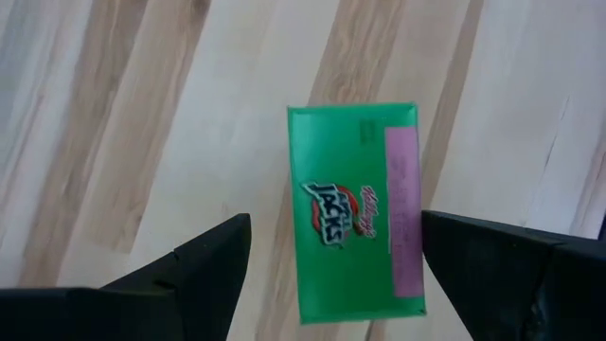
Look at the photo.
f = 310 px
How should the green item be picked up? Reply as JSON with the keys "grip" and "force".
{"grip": "hold it by its two long sides", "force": "gentle, so it is not crushed"}
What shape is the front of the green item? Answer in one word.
Rectangular
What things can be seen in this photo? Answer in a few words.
Green box, striped wooden surface, black gripper fingers
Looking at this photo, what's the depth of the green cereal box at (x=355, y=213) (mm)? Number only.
96
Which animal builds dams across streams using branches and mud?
Beavers build dams across streams using branches and mud.
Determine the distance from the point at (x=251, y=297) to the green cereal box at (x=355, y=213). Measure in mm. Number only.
154
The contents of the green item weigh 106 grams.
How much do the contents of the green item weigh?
The contents of the green item weigh 106 grams.
